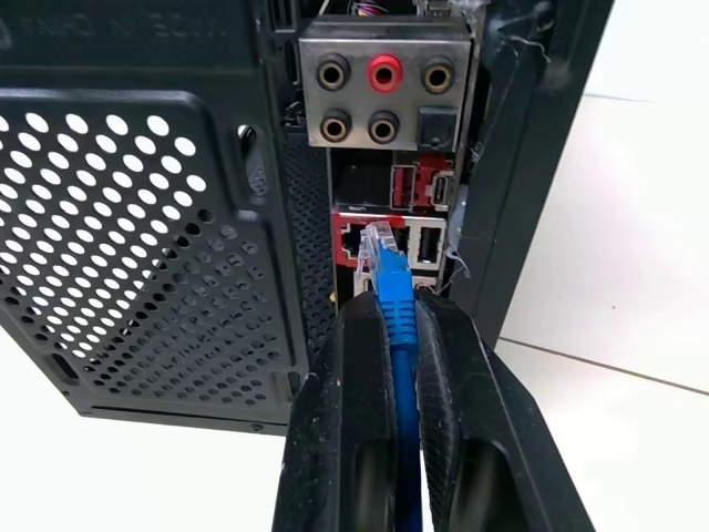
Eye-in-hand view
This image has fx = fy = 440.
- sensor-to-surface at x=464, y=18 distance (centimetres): 9.7
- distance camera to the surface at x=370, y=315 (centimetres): 7.7
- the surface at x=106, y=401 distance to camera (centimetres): 20.0
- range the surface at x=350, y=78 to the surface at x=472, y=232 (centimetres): 5.4
